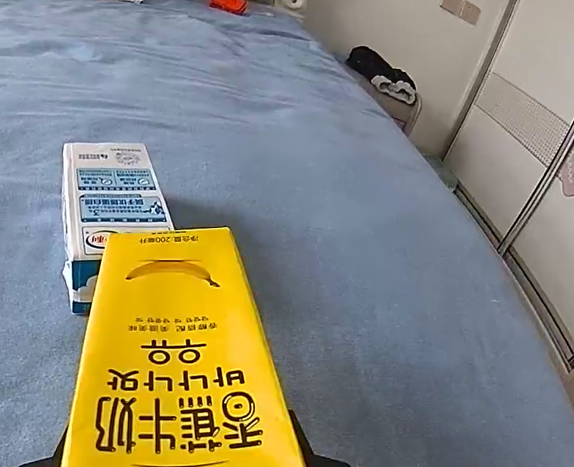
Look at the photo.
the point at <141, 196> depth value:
22.9 cm
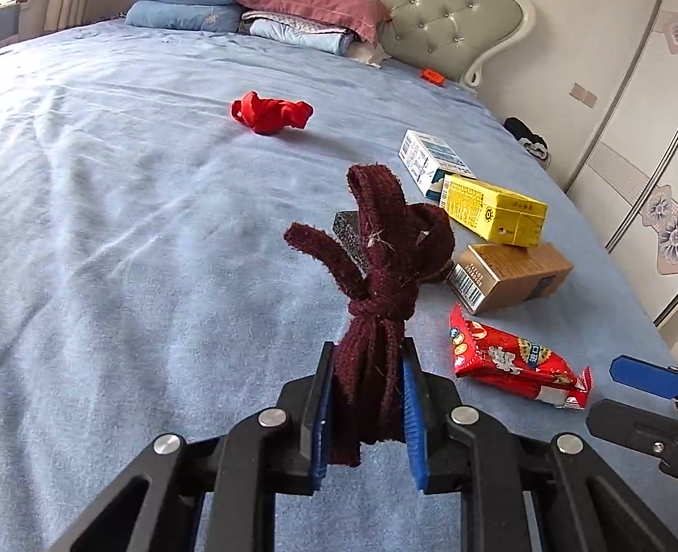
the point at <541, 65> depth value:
149.0 cm
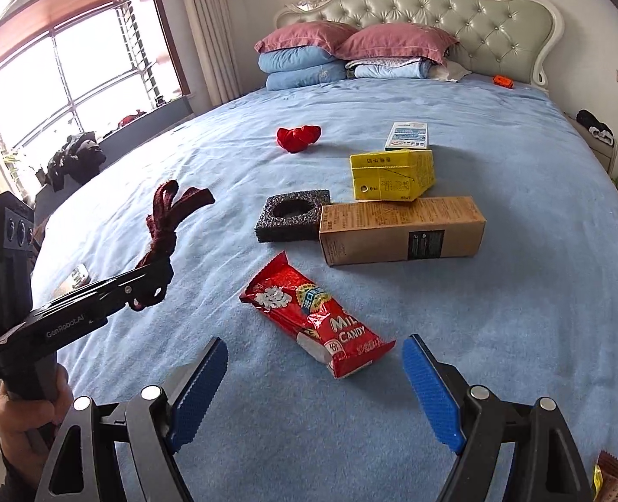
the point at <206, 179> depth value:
45.0 cm
